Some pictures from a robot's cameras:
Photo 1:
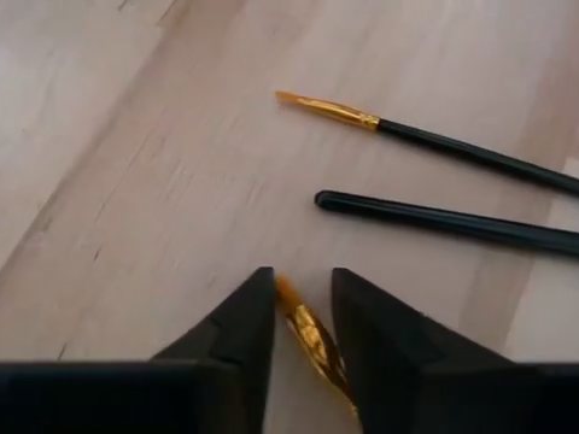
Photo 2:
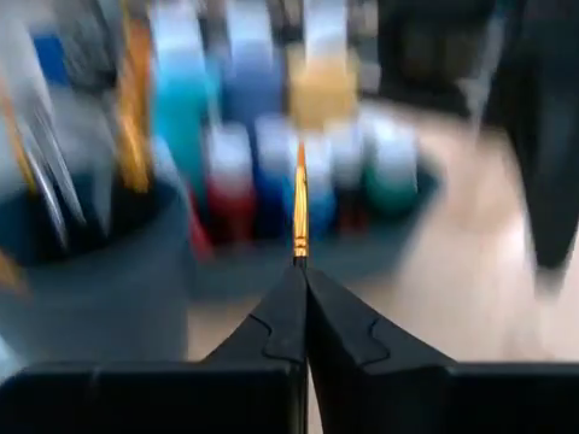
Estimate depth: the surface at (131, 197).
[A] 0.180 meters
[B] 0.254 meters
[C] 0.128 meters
A

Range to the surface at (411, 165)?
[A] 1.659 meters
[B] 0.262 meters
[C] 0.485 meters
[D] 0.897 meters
B

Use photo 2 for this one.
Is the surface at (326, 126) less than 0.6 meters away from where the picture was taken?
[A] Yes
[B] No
A

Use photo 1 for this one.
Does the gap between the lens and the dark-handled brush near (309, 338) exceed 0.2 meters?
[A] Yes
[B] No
B

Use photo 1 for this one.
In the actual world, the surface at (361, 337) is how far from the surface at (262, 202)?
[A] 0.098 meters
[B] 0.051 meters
B

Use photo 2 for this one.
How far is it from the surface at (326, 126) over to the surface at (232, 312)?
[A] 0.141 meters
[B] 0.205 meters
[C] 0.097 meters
A

